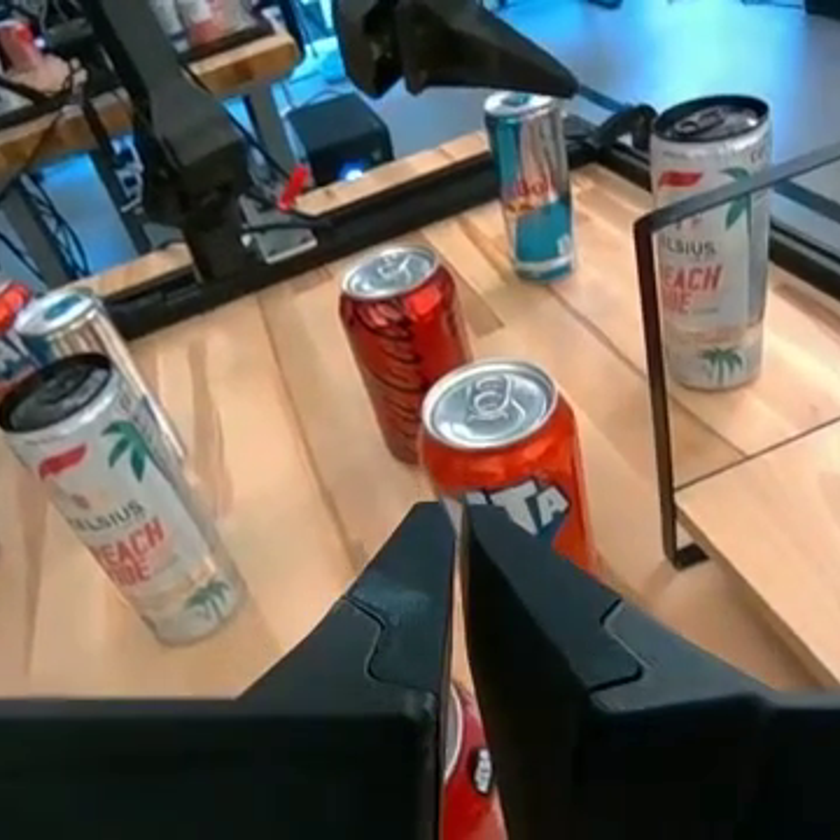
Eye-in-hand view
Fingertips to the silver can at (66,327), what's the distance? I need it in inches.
approximately 15.8 in
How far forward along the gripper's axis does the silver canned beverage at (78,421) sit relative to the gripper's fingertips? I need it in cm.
approximately 20.0 cm
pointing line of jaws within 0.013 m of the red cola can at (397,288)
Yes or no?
no
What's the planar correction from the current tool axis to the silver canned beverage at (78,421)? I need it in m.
left: 0.146 m and down: 0.058 m
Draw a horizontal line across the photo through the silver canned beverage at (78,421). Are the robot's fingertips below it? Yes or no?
yes
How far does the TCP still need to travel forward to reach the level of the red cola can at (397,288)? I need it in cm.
approximately 29.3 cm
